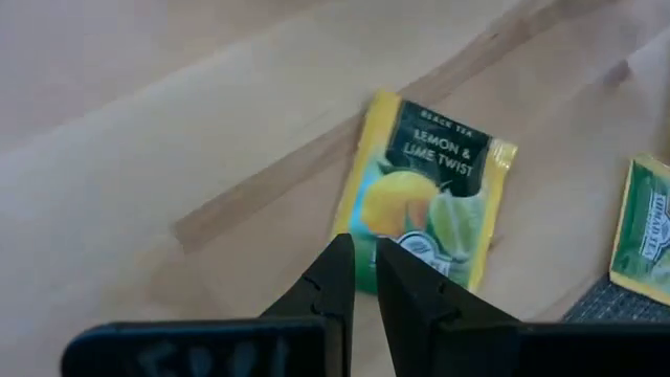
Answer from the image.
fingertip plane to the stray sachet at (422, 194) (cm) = 3
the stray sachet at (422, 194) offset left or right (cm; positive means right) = 2
